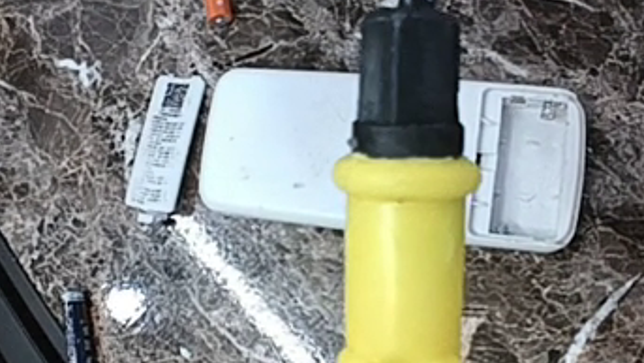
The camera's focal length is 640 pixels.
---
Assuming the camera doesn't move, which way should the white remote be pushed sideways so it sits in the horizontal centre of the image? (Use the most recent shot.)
right
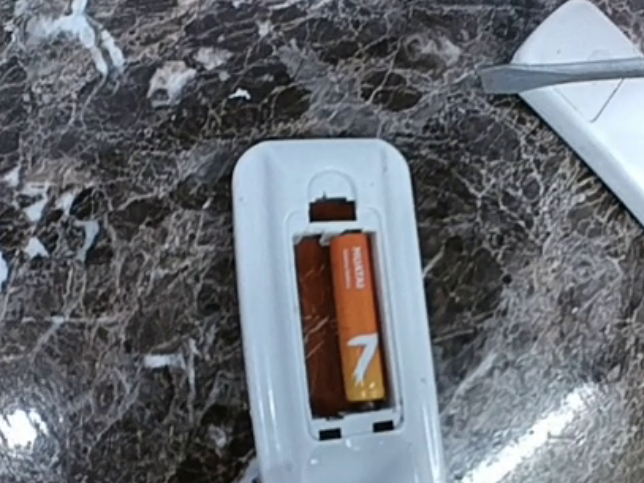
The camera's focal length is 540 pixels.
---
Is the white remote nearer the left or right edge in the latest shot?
right
